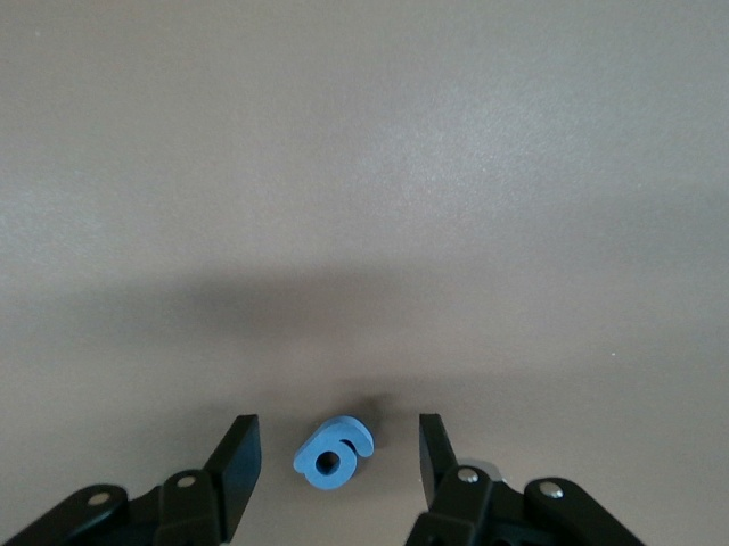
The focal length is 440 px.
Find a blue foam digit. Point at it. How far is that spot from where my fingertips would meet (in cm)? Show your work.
Where the fingertips would meet: at (338, 435), depth ~ 16.4 cm
Blue foam digit: at (343, 437), depth ~ 18.3 cm
Forward = object depth - fingertip depth = 18.3 - 16.4 = 1.9 cm
Right of the fingertips ~ 0.1 cm
Down from the fingertips ~ 0.8 cm
Distance = sqrt(forward**2 + right**2 + down**2) = sqrt(1.9**2 + 0.1**2 + 0.8**2) = 2.1 cm
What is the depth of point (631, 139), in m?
0.181
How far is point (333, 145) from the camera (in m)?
0.183
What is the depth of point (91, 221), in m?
0.187
